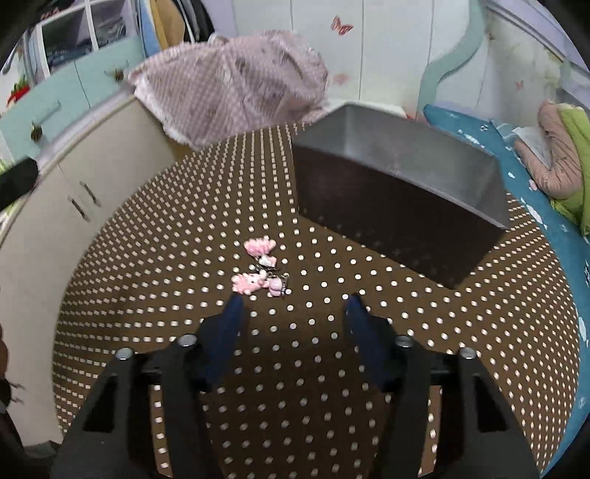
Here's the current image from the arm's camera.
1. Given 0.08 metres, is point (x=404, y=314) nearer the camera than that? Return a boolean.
False
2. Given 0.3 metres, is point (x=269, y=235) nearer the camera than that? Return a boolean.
True
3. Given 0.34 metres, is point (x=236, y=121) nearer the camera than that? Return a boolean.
False
